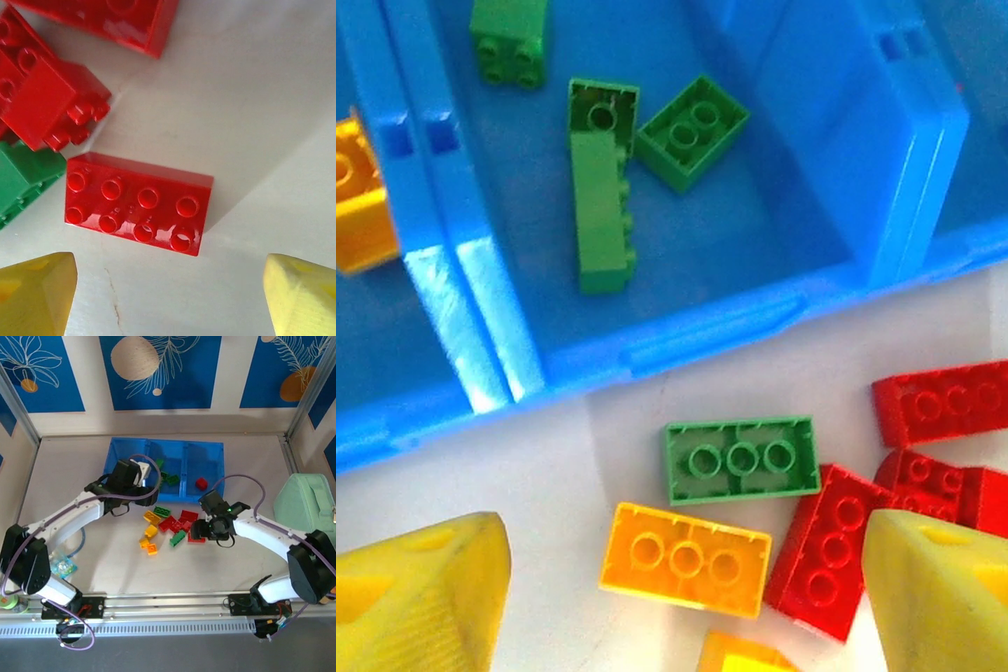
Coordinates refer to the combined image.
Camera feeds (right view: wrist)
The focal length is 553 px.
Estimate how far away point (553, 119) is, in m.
0.27
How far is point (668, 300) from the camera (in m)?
0.26
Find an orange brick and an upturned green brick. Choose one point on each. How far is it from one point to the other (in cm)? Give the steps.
Orange brick: pixel (685, 559), depth: about 21.6 cm
Upturned green brick: pixel (741, 460), depth: about 23.4 cm
Offset across the image: about 4.3 cm
Depth offset = 23.4 - 21.6 = 1.8 cm
Distance = sqrt(offset across the image^2 + depth offset^2) = sqrt(4.3^2 + 1.8^2) = 4.7 cm
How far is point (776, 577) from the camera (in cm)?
22.7
